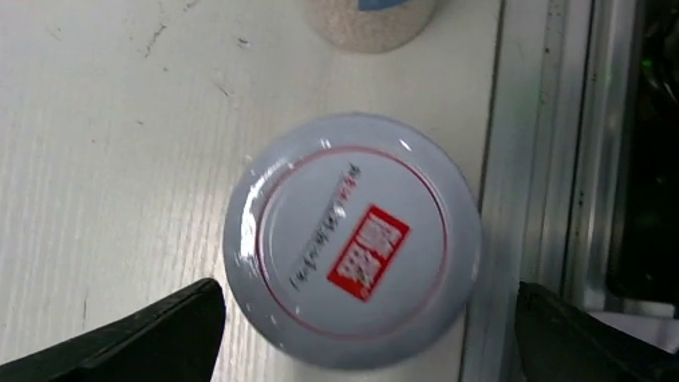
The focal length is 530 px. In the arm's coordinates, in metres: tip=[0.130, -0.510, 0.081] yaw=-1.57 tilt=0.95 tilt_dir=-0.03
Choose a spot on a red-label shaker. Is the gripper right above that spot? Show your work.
Red-label shaker: at (352, 240)
Going straight down, the gripper lands at: (367, 293)
Gap right in the picture ≈ -0.003 m
Gap up in the picture ≈ 0.013 m
Picture right, in the arm's axes = (cos(yaw), sin(yaw)) = (cos(-1.57), sin(-1.57)) = (0.001, -1.000)
Picture up, in the arm's axes = (-sin(yaw), cos(yaw)) = (1.000, 0.001)
Move = gap right · picture right + gap up · picture up = -0.003 · (0.001, -1.000) + 0.013 · (1.000, 0.001) = (0.013, 0.003) m
Goal = tip + move = (0.130, -0.510) + (0.013, 0.003) = (0.143, -0.507) m
Length of the move = √(0.013² + 0.003²) = 0.013 m
Lined up (within 0.02 m)? 0.013 < 0.02, so yes
